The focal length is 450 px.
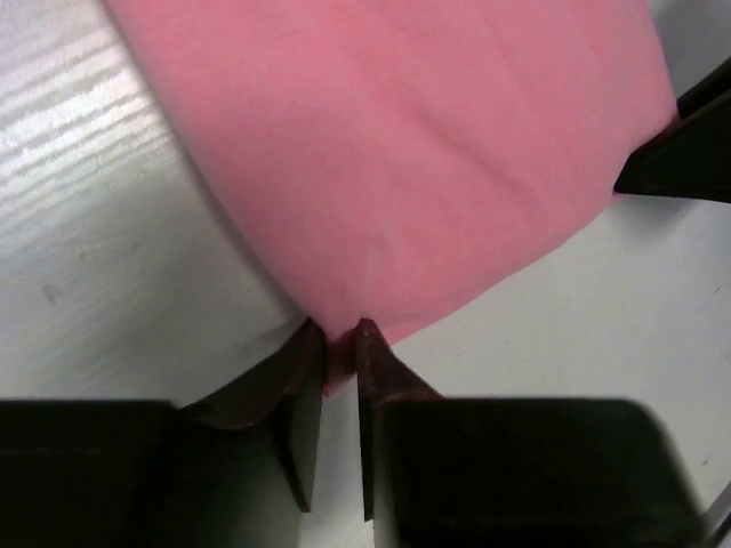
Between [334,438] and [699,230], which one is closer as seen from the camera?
[334,438]

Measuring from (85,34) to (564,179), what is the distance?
168 mm

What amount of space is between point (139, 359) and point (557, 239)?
0.165 metres

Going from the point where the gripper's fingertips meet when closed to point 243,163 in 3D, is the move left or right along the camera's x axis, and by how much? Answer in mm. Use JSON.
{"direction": "left", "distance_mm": 27}

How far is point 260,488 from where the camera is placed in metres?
0.061

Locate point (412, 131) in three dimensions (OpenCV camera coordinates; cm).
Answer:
(1.9, -4.9, 14.9)

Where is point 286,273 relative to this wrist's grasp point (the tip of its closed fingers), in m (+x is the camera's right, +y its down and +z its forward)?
(-0.017, -0.018, -0.010)

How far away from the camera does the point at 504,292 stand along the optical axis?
188 mm

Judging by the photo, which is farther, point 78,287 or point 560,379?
point 560,379

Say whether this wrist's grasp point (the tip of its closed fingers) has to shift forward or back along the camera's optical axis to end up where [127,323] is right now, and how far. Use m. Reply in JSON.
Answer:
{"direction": "back", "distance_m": 0.024}

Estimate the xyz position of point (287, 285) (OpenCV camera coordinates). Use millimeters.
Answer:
(-22, 2, 141)

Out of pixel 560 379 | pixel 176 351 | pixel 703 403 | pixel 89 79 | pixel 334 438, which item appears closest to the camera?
pixel 89 79

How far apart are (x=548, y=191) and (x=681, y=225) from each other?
0.113m

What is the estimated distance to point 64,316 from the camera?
119 mm

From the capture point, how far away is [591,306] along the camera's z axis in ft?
0.705

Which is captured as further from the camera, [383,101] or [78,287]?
[383,101]

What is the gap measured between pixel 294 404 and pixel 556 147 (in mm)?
148

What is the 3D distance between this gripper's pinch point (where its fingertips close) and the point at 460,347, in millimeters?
60

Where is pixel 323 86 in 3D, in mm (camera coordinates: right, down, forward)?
(-10, -57, 133)

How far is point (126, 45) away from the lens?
0.373ft

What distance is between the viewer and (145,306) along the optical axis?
127mm

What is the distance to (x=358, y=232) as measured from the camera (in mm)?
146

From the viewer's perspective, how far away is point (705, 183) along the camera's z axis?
17.3cm

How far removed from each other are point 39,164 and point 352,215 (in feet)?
0.280

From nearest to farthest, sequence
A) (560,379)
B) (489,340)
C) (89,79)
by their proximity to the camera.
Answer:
(89,79), (489,340), (560,379)

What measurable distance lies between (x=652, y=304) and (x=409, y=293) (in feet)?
0.526

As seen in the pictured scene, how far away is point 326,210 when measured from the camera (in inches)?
5.55
